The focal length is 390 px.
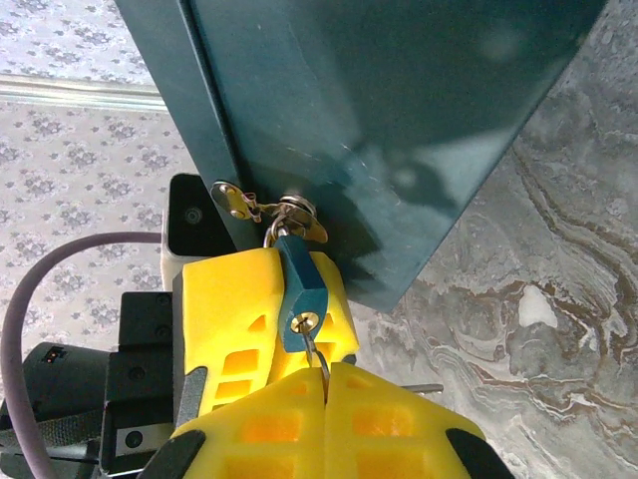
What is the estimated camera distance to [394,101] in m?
0.068

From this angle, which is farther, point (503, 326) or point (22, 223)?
point (22, 223)

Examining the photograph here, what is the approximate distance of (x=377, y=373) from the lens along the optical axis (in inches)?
13.77

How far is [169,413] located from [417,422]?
122mm

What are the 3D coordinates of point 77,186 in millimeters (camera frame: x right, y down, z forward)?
(-448, -99, 712)

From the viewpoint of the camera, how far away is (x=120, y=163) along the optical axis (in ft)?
2.412

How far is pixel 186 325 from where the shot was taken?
0.366 feet

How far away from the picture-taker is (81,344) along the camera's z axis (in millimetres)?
657

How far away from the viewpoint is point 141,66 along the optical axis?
69.0 centimetres

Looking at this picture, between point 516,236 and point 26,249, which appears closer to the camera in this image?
point 516,236

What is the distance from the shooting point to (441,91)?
0.202ft

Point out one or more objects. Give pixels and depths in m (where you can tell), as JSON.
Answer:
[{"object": "dark teal box", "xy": [399, 119], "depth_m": 0.071}, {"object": "small blue padlock", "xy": [296, 285], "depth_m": 0.102}, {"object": "thin metal key", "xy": [316, 351], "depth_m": 0.112}, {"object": "thin metal pin", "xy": [425, 389]}]

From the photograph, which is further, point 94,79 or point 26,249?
point 94,79

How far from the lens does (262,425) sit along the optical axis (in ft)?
0.239

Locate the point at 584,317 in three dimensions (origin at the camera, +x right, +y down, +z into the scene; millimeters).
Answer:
(95, 28, 138)

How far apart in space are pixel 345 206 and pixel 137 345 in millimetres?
108

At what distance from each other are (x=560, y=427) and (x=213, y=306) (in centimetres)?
13.9

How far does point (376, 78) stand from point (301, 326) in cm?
6.8
